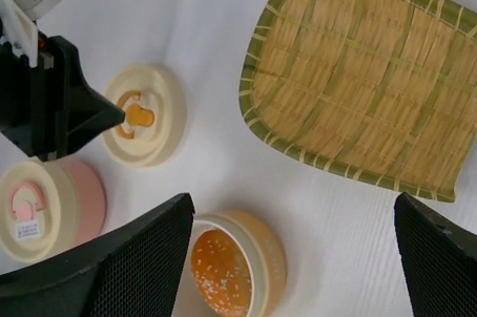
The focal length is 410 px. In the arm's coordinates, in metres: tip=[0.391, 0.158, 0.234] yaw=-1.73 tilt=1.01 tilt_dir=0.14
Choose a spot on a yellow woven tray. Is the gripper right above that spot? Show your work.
Yellow woven tray: at (381, 78)
Going straight down, the gripper lands at: (394, 187)
Gap right in the image: about -0.013 m
Gap up in the image: about 0.090 m
Image right, in the arm's axes = (cos(yaw), sin(yaw)) = (cos(-1.73), sin(-1.73)) = (-0.159, -0.987)
Image up, in the arm's axes = (-sin(yaw), cos(yaw)) = (0.987, -0.159)
Move = gap right * image right + gap up * image up = -0.013 * (-0.159, -0.987) + 0.090 * (0.987, -0.159) = (0.091, -0.001) m
New position = tip + move = (0.391, 0.158) + (0.091, -0.001) = (0.482, 0.157) m
Length of the move = sqrt(0.091^2 + (-0.001)^2) = 0.091 m
Lined up (within 0.02 m)? 0.091 >= 0.02, so no
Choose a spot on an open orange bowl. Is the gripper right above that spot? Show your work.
Open orange bowl: at (233, 275)
Going straight down, the gripper lands at: (394, 187)
Gap right in the image: about -0.136 m
Gap up in the image: about -0.079 m
Image right, in the arm's axes = (cos(yaw), sin(yaw)) = (cos(-1.73), sin(-1.73)) = (-0.159, -0.987)
Image up, in the arm's axes = (-sin(yaw), cos(yaw)) = (0.987, -0.159)
Move = gap right * image right + gap up * image up = -0.136 * (-0.159, -0.987) + (-0.079) * (0.987, -0.159) = (-0.056, 0.147) m
New position = tip + move = (0.391, 0.158) + (-0.056, 0.147) = (0.335, 0.305) m
Length of the move = sqrt((-0.056)^2 + 0.147^2) = 0.157 m
Lined up (within 0.02 m)? 0.157 >= 0.02, so no
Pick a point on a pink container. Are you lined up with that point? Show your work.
Pink container: at (39, 209)
Going straight down, the gripper lands at: (394, 187)
Gap right in the image: about -0.386 m
Gap up in the image: about -0.033 m
Image right, in the arm's axes = (cos(yaw), sin(yaw)) = (cos(-1.73), sin(-1.73)) = (-0.159, -0.987)
Image up, in the arm's axes = (-sin(yaw), cos(yaw)) = (0.987, -0.159)
Move = gap right * image right + gap up * image up = -0.386 * (-0.159, -0.987) + (-0.033) * (0.987, -0.159) = (0.029, 0.386) m
New position = tip + move = (0.391, 0.158) + (0.029, 0.386) = (0.420, 0.544) m
Length of the move = sqrt(0.029^2 + 0.386^2) = 0.387 m
Lined up (within 0.02 m)? 0.387 >= 0.02, so no
